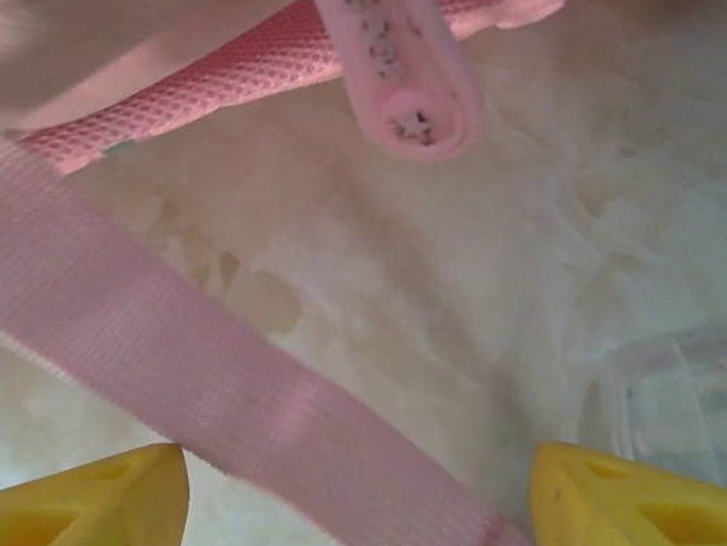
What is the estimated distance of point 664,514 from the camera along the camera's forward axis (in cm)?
7.2

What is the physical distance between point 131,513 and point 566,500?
0.061 m

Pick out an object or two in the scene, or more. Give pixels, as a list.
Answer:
- flat pink strap (188, 369)

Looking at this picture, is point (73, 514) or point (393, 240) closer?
point (73, 514)

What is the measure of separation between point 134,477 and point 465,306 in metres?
0.104

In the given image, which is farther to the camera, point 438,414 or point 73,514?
point 438,414

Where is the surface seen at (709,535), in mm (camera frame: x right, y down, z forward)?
(45, 34, 72)

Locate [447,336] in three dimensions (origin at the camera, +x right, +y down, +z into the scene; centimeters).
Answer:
(2.3, 1.8, 15.6)

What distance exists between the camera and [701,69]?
0.168m

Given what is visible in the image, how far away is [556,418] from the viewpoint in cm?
14.1

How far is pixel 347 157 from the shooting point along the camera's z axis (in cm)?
18.9

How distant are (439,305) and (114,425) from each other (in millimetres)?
108

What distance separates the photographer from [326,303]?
17.0cm

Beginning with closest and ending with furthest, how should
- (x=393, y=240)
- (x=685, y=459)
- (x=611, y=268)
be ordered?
(x=685, y=459) < (x=611, y=268) < (x=393, y=240)

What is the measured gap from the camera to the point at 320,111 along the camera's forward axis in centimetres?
20.1

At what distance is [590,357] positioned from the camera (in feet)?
0.473

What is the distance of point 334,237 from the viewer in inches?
7.01

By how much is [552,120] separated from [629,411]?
0.091 meters
